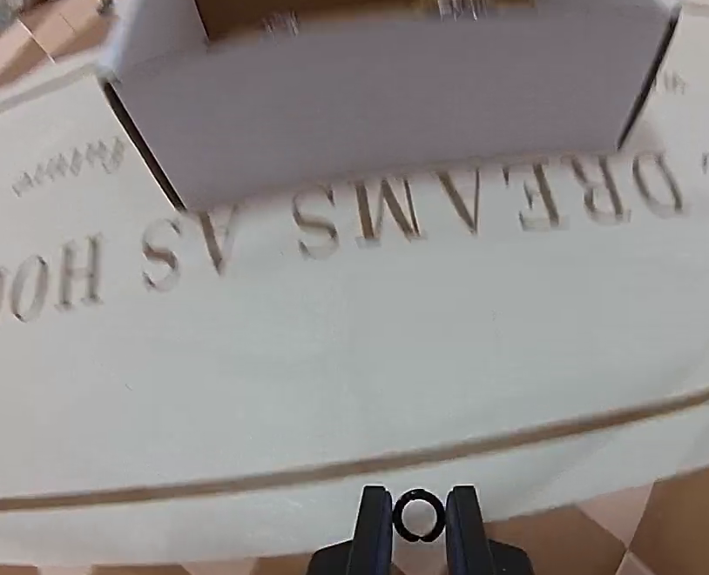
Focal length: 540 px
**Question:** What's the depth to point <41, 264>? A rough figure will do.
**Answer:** approx. 0.20 metres

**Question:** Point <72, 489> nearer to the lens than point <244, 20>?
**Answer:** yep

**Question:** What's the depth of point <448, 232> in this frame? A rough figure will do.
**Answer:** approx. 0.18 metres

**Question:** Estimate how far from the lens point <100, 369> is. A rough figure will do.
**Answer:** approx. 0.18 metres

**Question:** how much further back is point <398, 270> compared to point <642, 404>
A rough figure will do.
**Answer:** approx. 0.03 metres

